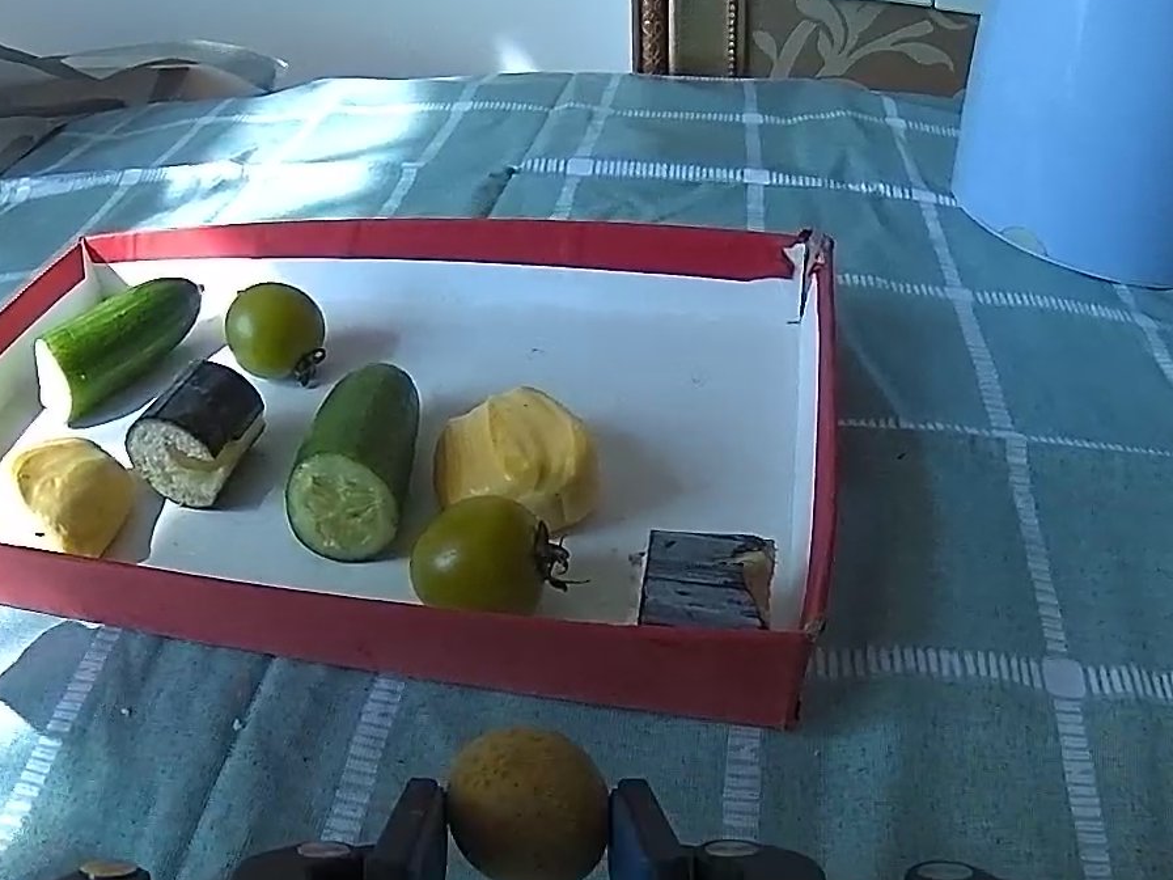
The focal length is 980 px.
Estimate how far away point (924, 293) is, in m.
0.376
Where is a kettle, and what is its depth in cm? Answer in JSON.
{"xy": [1112, 155], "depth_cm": 35.7}
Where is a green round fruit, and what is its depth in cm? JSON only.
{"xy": [275, 326], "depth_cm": 32.6}
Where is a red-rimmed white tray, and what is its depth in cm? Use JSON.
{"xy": [690, 345], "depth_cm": 34.1}
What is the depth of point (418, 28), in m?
0.697
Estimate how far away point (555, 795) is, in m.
0.135
